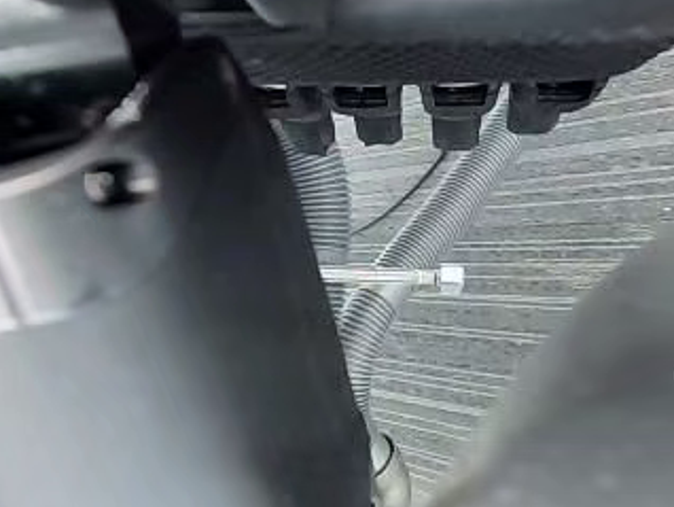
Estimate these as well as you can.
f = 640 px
* **estimated depth of the point at column 388, row 64:** 9 centimetres
* **the point at column 429, row 58 vs the point at column 26, row 18 nearer:** The point at column 26, row 18
* **the point at column 352, row 497 camera distance:** 8 centimetres
* **estimated depth of the point at column 213, row 225:** 6 centimetres
* **depth reading for the point at column 651, row 291:** 9 centimetres
* **measured depth of the point at column 573, row 211:** 68 centimetres
* **straight-line distance the point at column 352, row 497 to the point at column 388, row 64:** 6 centimetres
